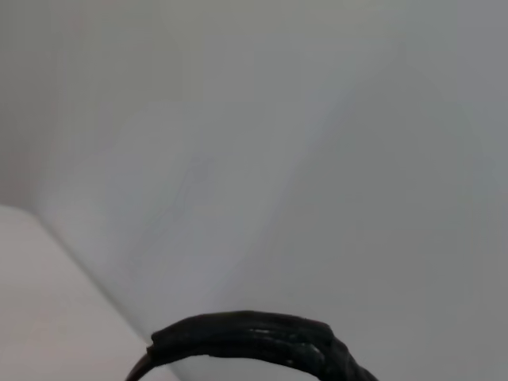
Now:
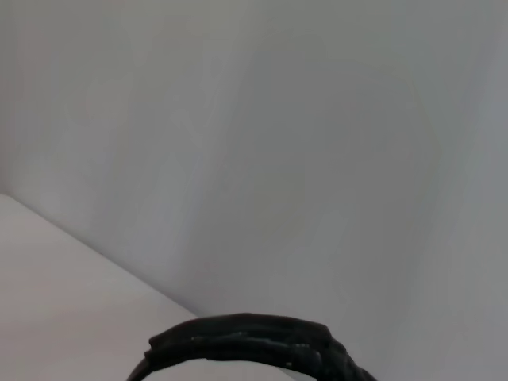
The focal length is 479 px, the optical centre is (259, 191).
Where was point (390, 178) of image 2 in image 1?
[465, 319]
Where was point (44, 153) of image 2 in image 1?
[81, 182]
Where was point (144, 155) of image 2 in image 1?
[186, 213]
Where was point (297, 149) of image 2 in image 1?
[358, 254]
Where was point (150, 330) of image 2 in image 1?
out of view
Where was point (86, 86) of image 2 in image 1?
[140, 125]
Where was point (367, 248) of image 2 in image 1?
out of view
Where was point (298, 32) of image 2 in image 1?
[383, 129]
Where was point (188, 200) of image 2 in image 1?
[223, 274]
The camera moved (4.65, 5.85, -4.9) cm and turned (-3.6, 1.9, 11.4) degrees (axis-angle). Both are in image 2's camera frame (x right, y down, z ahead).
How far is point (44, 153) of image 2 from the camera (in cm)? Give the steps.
In image 1: (81, 182)
Lens distortion: small
Without the rotation = (81, 182) rotated by (3.6, -1.9, -11.4) degrees = (61, 189)
Parallax in y = 189 − 153 = 36 px
Pixels from centre = 189 − 191 = -2 px
Depth = (focal length × move down − pixels from centre × move ahead) / parallax = (479 × 5.85 − (-2) × (-4.9)) / 36 = (2802.15 − 9.8) / 36 = 2792.35 / 36 = 77.6 cm
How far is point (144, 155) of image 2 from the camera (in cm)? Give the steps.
In image 1: (186, 213)
Lens distortion: small
Without the rotation = (186, 213) rotated by (3.6, -1.9, -11.4) degrees = (173, 199)
Parallax in y = 199 − 155 = 44 px
Pixels from centre = 199 − 191 = 8 px
Depth = (focal length × move down − pixels from centre × move ahead) / parallax = (479 × 5.85 − 8 × (-4.9)) / 44 = (2802.15 − (-39.2)) / 44 = 2841.35 / 44 = 64.6 cm
